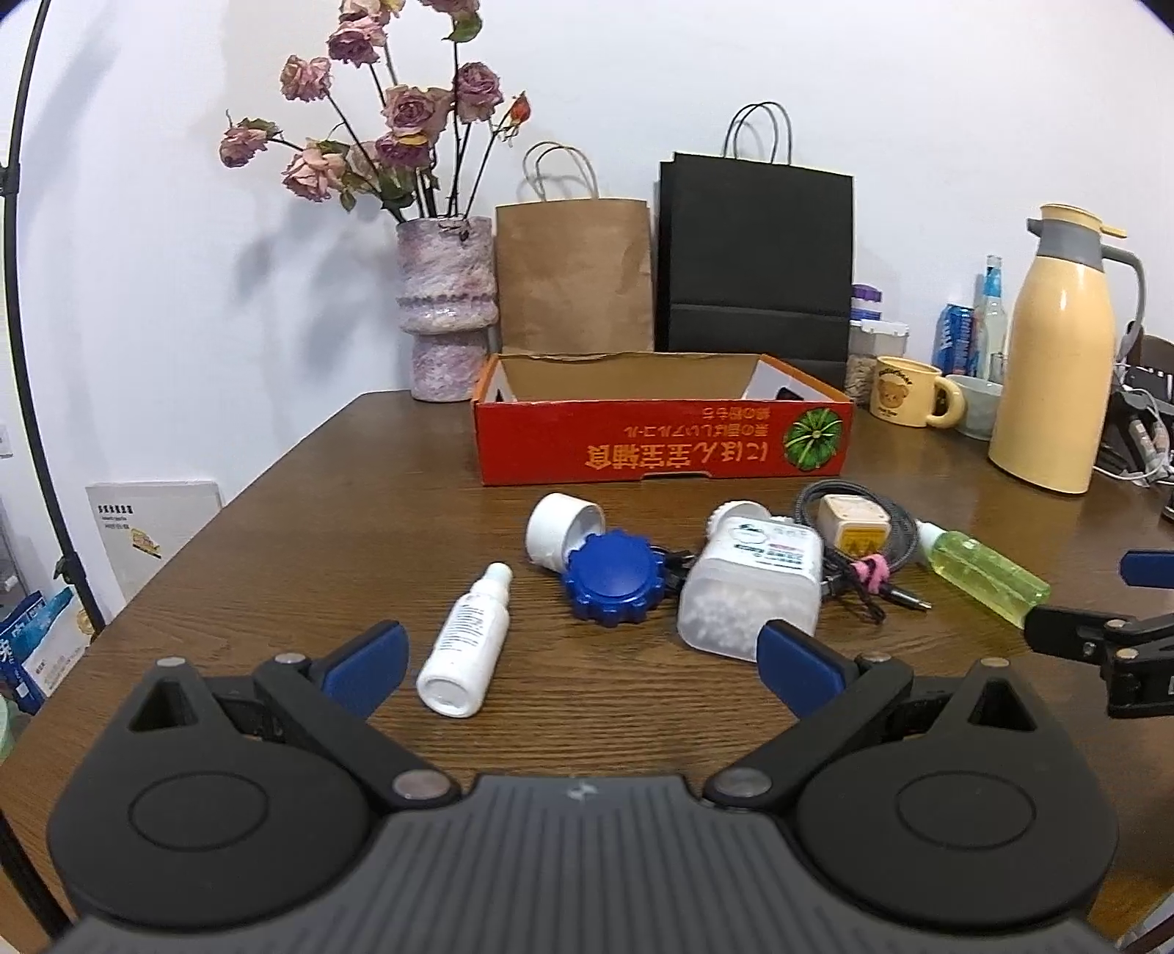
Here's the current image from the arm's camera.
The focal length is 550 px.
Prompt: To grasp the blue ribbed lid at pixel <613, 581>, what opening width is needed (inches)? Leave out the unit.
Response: 2.0

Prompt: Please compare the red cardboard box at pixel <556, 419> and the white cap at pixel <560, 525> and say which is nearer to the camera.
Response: white cap

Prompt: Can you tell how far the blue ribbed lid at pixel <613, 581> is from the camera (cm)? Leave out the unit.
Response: 27.8

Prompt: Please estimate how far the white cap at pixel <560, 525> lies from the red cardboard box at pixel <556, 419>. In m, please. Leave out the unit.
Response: 0.140

